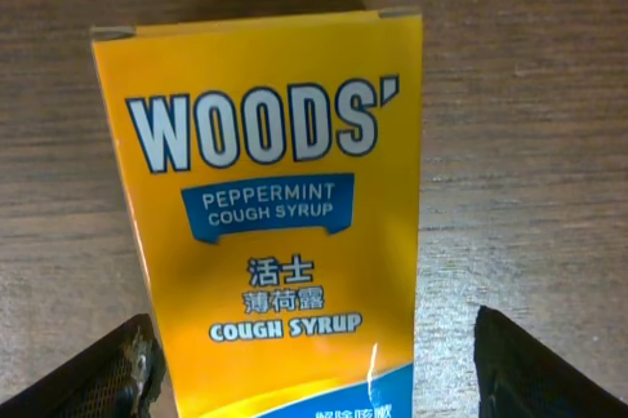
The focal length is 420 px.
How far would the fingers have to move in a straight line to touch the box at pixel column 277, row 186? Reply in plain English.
The gap between the jaw tips and the box at pixel column 277, row 186 is about 1.5 in.
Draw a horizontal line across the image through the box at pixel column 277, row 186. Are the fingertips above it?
No.
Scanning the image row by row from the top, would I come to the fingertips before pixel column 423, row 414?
Yes.
